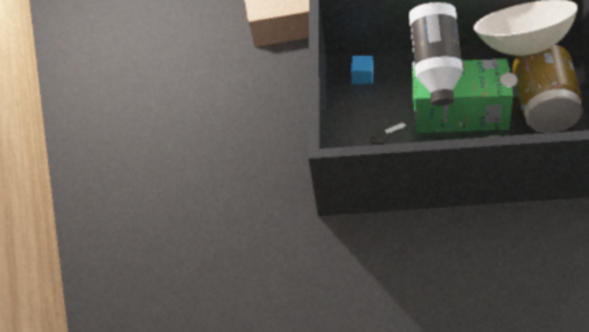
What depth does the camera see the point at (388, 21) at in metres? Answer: 1.202
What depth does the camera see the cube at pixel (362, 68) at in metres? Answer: 1.192
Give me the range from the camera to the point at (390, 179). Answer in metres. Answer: 1.025
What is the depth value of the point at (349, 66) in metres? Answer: 1.239
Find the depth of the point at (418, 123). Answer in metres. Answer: 1.131
